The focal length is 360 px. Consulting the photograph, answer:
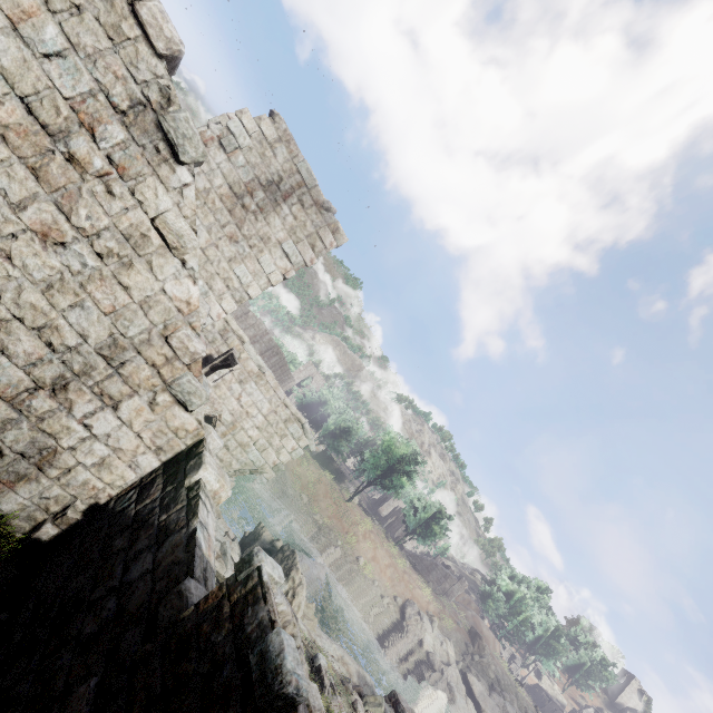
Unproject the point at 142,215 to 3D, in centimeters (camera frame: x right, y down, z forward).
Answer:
(-338, -222, 562)

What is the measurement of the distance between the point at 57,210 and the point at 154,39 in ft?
9.17

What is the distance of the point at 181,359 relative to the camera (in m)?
6.45

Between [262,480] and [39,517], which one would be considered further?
[262,480]

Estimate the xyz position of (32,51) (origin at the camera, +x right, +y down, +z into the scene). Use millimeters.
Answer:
(-4209, -3963, 4637)

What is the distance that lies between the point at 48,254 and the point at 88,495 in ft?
13.8

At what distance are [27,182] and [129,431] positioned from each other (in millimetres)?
4090

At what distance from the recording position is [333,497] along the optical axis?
45.3 metres

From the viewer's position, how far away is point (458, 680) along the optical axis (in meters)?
38.5

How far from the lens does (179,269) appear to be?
607 centimetres

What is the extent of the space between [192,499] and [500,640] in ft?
273

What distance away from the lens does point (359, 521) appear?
1799 inches

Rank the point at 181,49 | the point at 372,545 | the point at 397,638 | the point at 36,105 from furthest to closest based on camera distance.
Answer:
1. the point at 372,545
2. the point at 397,638
3. the point at 181,49
4. the point at 36,105

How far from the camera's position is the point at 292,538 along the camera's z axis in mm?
32188

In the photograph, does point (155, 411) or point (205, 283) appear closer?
point (155, 411)

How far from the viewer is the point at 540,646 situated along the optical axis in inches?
3054

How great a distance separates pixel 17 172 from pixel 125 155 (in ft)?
4.44

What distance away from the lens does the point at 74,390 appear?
588 cm

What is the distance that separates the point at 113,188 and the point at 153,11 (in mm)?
2496

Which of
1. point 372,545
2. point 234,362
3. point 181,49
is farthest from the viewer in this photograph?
point 372,545

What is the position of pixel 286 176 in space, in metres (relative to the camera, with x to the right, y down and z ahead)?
(-2.13, -5.50, 10.90)

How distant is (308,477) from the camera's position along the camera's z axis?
146ft

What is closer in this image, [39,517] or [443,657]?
[39,517]
